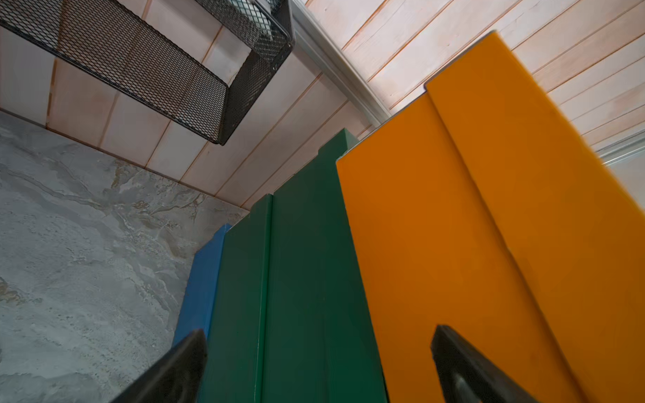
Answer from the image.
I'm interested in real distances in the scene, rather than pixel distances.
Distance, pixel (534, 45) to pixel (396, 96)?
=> Approximately 0.223 m.
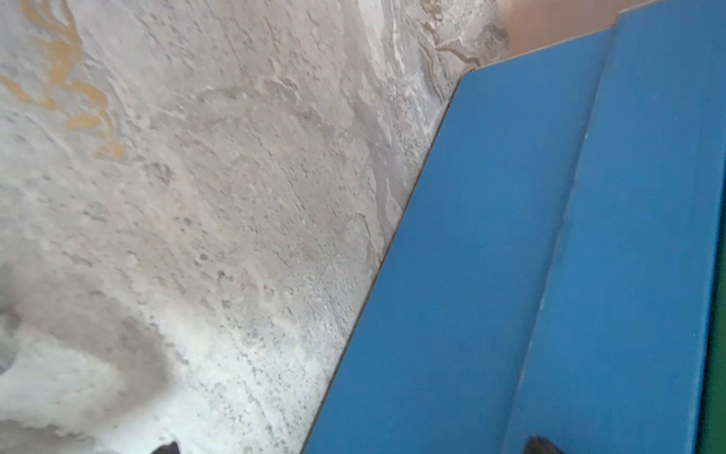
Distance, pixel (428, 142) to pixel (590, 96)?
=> Approximately 0.077 m.
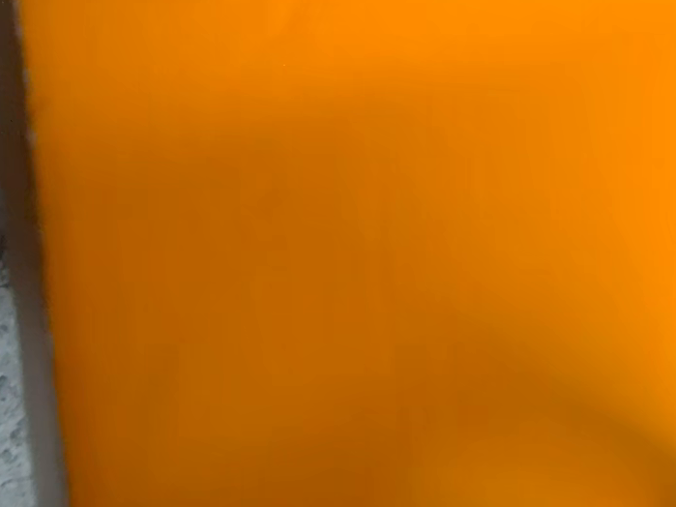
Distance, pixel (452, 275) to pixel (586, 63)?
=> Approximately 0.029 m.
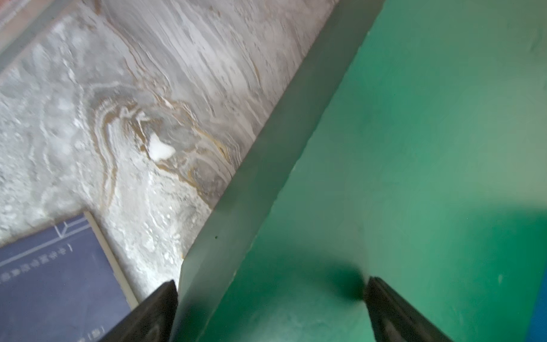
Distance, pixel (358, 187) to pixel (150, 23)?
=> Approximately 0.201 m.
